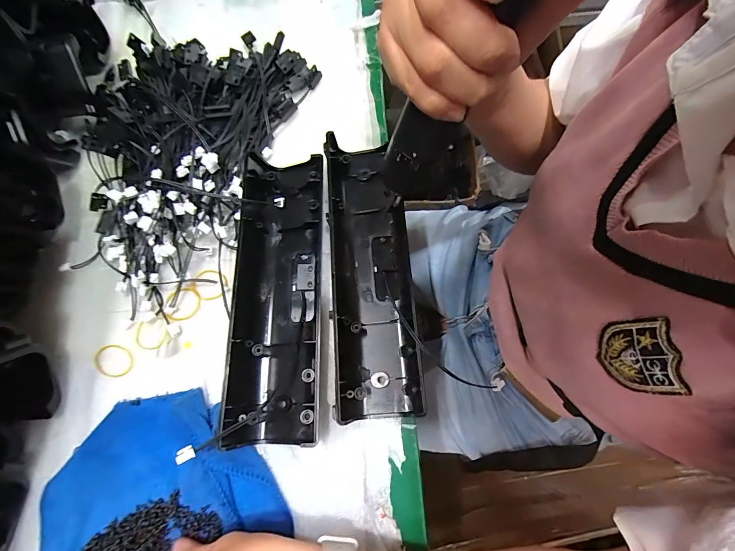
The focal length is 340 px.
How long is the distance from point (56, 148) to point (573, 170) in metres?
0.46

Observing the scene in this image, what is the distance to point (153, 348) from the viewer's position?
0.29m

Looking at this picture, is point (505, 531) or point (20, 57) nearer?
point (20, 57)

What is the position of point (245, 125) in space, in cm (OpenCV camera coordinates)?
(-12.1, -15.0, 33.9)

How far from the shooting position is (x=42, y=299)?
1.007 ft

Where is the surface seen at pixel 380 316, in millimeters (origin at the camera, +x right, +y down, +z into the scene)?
(11, 36, 293)

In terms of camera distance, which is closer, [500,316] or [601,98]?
[601,98]

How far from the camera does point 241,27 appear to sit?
418mm

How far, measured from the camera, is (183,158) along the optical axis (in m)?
0.31

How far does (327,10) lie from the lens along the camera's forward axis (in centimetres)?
40.7

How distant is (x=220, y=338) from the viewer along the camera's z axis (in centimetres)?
29.7

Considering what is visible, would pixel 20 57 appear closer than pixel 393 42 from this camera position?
No

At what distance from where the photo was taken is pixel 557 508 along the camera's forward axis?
0.54m

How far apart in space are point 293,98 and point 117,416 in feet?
1.09

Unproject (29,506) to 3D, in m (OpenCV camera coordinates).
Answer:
(-0.250, 0.171, 0.252)

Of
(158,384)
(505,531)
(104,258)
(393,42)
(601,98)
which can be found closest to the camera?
(393,42)

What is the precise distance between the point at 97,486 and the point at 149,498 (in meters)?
0.04

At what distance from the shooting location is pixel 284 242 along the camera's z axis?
31.3 cm

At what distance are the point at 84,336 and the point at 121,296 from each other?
43mm

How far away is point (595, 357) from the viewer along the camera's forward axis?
0.748 ft

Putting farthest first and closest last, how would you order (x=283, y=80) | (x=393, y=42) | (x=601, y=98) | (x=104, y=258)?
(x=283, y=80) → (x=104, y=258) → (x=601, y=98) → (x=393, y=42)

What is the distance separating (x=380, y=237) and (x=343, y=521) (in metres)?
0.23

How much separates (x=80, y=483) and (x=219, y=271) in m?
0.18
